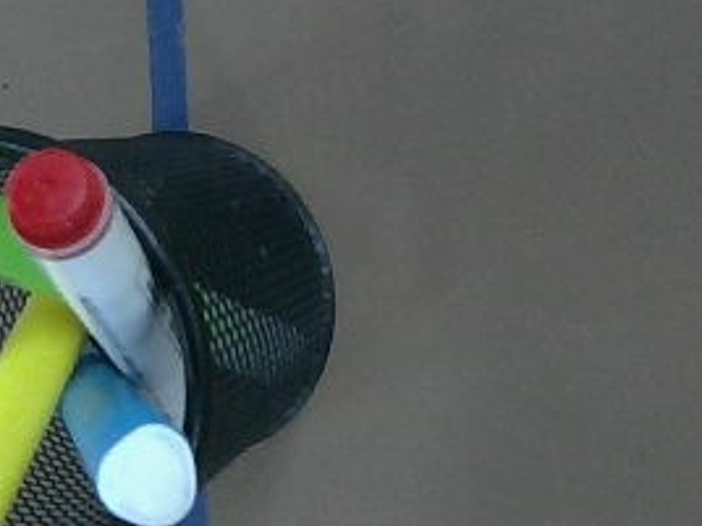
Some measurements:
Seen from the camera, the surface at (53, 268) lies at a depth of 18 cm.
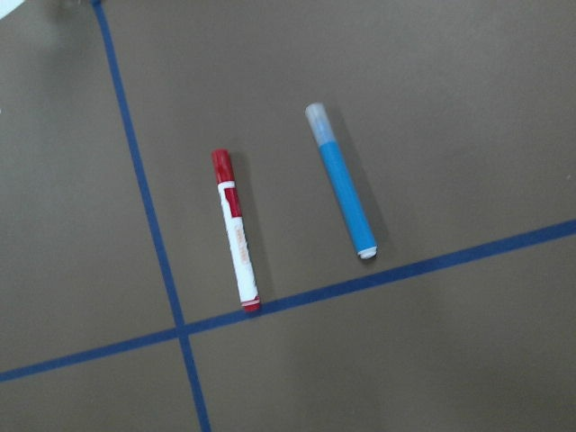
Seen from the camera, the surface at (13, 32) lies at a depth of 47 cm.
